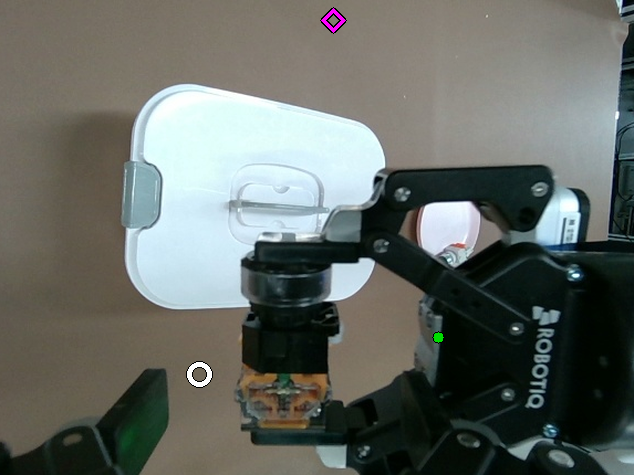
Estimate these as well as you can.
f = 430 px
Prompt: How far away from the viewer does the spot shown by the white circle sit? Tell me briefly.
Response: Depth: 64.0 cm.

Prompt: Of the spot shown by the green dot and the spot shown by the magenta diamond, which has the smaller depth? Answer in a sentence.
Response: I'd say the spot shown by the green dot.

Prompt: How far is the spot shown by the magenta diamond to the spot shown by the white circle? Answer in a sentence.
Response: They're about 59.4 cm apart.

